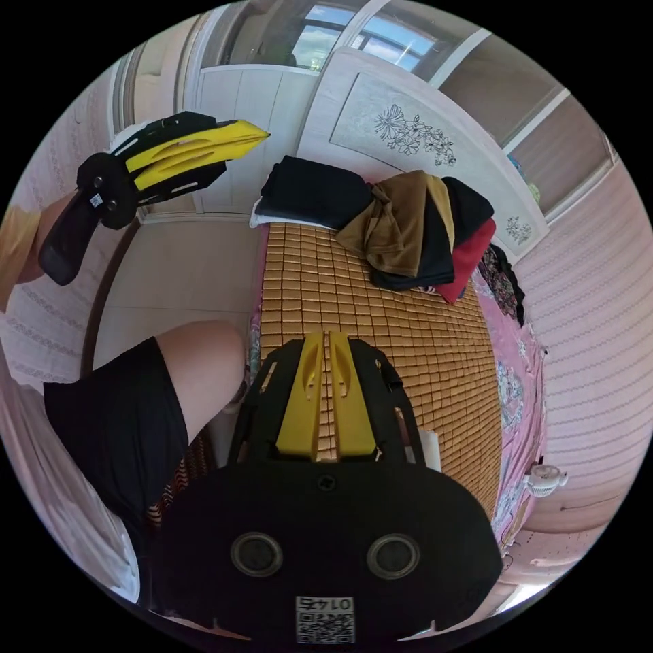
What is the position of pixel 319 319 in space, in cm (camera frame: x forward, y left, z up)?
(33.3, 1.4, 2.3)

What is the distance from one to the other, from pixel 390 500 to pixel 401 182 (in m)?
0.567

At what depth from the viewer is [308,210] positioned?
385 millimetres

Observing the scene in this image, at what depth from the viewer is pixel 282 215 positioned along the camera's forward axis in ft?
1.249

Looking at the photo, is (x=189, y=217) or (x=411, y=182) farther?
(x=189, y=217)

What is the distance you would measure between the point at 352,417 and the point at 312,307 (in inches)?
11.09

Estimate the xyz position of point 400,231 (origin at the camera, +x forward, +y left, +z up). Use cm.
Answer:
(35.1, -15.3, 21.2)

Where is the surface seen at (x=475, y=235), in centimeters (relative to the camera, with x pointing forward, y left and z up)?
(35.7, -37.6, 24.7)

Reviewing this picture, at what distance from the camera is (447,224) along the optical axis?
33.6 cm

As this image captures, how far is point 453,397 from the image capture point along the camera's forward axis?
387 millimetres

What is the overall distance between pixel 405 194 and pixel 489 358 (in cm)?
57.1

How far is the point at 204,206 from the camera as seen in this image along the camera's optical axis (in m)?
0.789

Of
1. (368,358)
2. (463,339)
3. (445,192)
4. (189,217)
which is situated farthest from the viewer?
(189,217)

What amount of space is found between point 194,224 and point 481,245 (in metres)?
1.438

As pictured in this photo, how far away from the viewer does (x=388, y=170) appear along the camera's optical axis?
0.572m

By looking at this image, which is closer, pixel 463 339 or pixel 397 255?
pixel 397 255

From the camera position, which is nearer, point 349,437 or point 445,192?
point 349,437

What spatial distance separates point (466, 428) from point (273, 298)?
0.548m

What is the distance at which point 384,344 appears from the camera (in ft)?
1.191

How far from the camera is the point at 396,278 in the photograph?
1.255 feet

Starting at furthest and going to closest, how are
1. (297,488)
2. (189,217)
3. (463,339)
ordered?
(189,217) > (463,339) > (297,488)

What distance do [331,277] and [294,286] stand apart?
0.265 ft

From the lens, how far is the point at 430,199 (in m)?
0.333
